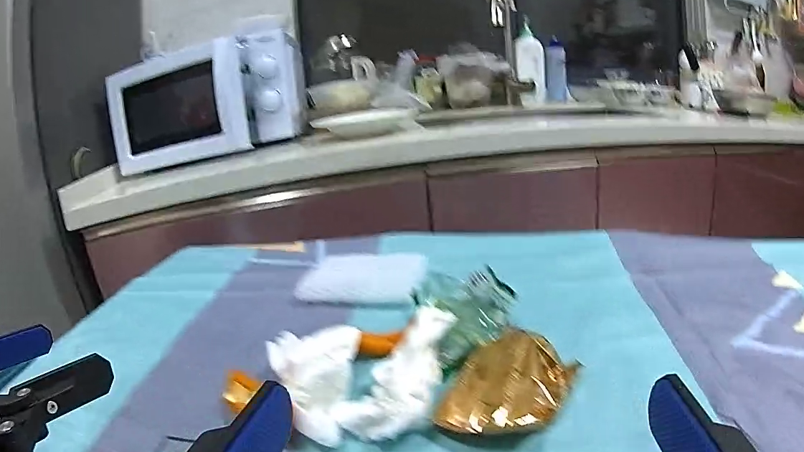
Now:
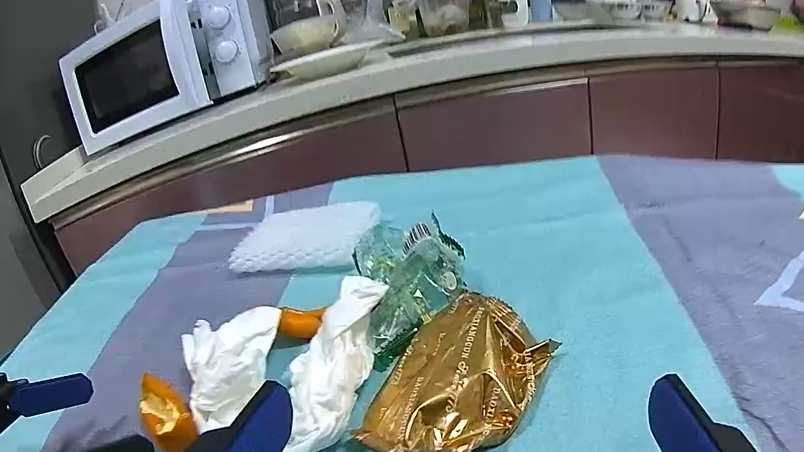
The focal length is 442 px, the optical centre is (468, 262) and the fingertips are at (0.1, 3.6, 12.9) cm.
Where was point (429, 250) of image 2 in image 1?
[484, 293]
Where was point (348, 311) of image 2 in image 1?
[427, 331]
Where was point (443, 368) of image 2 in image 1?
[500, 376]
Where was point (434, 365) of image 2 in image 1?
[493, 374]
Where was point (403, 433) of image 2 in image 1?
[472, 420]
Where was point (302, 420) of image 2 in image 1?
[399, 406]
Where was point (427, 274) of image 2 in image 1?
[482, 311]
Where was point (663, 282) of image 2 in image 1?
[659, 328]
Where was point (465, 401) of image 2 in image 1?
[520, 398]
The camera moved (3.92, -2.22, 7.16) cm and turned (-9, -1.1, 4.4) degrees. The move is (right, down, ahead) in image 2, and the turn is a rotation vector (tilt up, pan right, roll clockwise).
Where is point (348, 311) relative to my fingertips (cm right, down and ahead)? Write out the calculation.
In image 1: (427, 331)
Lens distortion: small
With the camera's turn undone = (427, 331) rotated by (9, 1.1, -4.4) degrees = (439, 264)
Parallax in x = 439 - 348 = 91 px
Pixels from centre = 439 - 468 = -29 px
Depth = (focal length · move right - pixels from centre · move ahead) / parallax = (442 · 3.92 - (-29) · 7.16) / 91 = (1732.64 - (-207.64)) / 91 = 1940.28 / 91 = 21.3 cm
Right of the camera = (x - centre x) · depth / focal length = (348 - 468) · 21.3 / 442 = -5.8 cm
Down from the camera = (y - centre y) · depth / focal length = (311 - 262) · 21.3 / 442 = 2.4 cm
From the fingertips = (right, down, depth) - fingertips = (-5.8, 2.4, 21.3) - (0.1, 3.6, 12.9) = (-5.9, -1.2, 8.4) cm
If I closed now, would that point be between the fingertips? no
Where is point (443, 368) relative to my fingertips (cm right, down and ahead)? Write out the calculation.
In image 1: (500, 376)
Lens distortion: small
With the camera's turn undone = (500, 376) rotated by (9, 1.1, -4.4) degrees = (513, 301)
Parallax in x = 513 - 443 = 70 px
Pixels from centre = 513 - 468 = 45 px
Depth = (focal length · move right - pixels from centre · move ahead) / parallax = (442 · 3.92 - 45 · 7.16) / 70 = (1732.64 - 322.2) / 70 = 1410.44 / 70 = 20.1 cm
Right of the camera = (x - centre x) · depth / focal length = (443 - 468) · 20.1 / 442 = -1.1 cm
Down from the camera = (y - centre y) · depth / focal length = (368 - 262) · 20.1 / 442 = 4.8 cm
From the fingertips = (right, down, depth) - fingertips = (-1.1, 4.8, 20.1) - (0.1, 3.6, 12.9) = (-1.2, 1.2, 7.2) cm
If I closed now, would that point be between the fingertips? no
